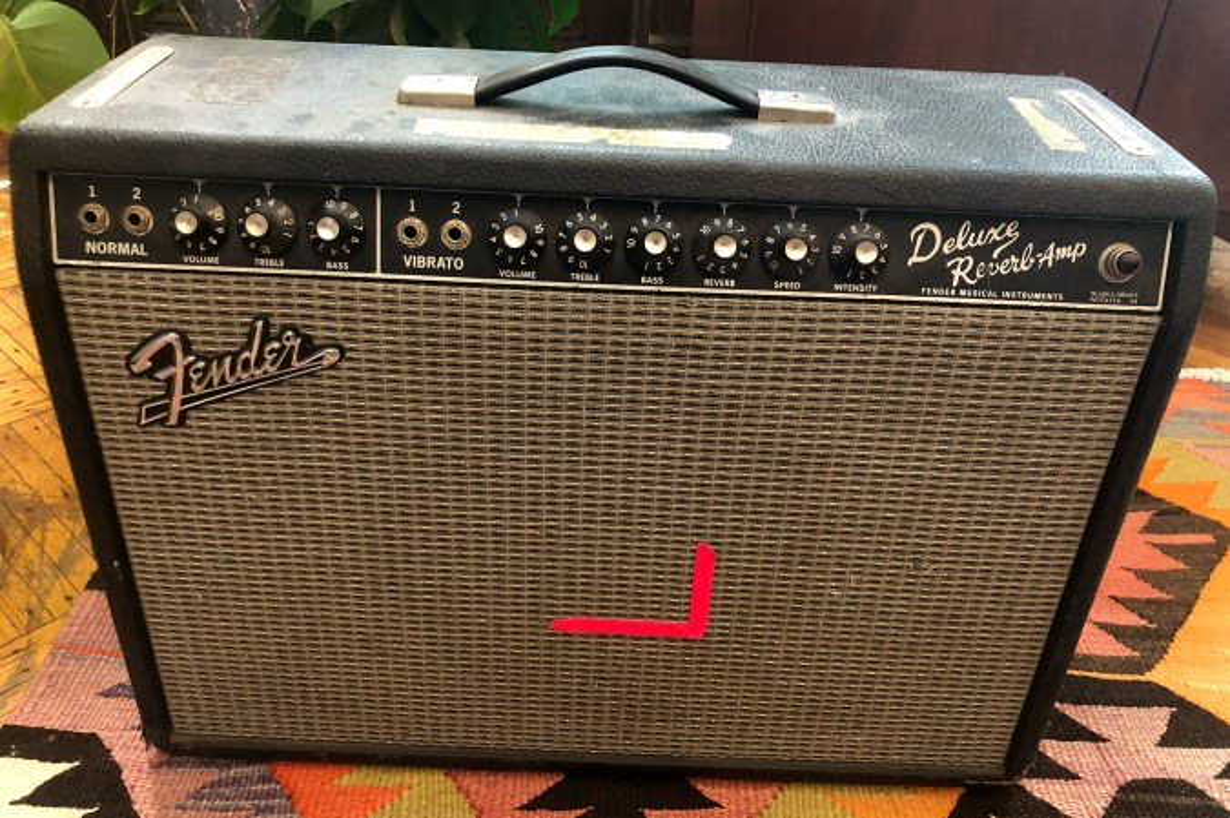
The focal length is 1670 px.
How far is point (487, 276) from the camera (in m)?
0.885
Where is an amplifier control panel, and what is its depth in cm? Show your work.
Location: (605, 237)
Endpoints: (50, 210), (1161, 265)
Apparent size = √((1161 - 50)² + (265 - 210)²) = 1112 px
Physical size ≈ 58.6 cm
Depth = focal length · physical size / apparent size = 1670 · 58.6 / 1112 = 88.0 cm
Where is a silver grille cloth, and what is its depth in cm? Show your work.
Location: (605, 516)
Endpoints: (123, 507), (1079, 516)
Apparent size = √((1079 - 123)² + (516 - 507)²) = 956 px
Physical size ≈ 54.6 cm
Depth = focal length · physical size / apparent size = 1670 · 54.6 / 956 = 95.4 cm
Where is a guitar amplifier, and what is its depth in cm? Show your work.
Location: (604, 394)
Endpoints: (48, 376), (1159, 412)
Apparent size = √((1159 - 48)² + (412 - 376)²) = 1112 px
Physical size ≈ 61.5 cm
Depth = focal length · physical size / apparent size = 1670 · 61.5 / 1112 = 92.4 cm
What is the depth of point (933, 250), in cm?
88.0
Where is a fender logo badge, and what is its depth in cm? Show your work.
Location: (223, 368)
Endpoints: (133, 374), (339, 347)
Apparent size = √((339 - 133)² + (374 - 347)²) = 208 px
Physical size ≈ 11.3 cm
Depth = focal length · physical size / apparent size = 1670 · 11.3 / 208 = 90.7 cm
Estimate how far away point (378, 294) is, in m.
0.886
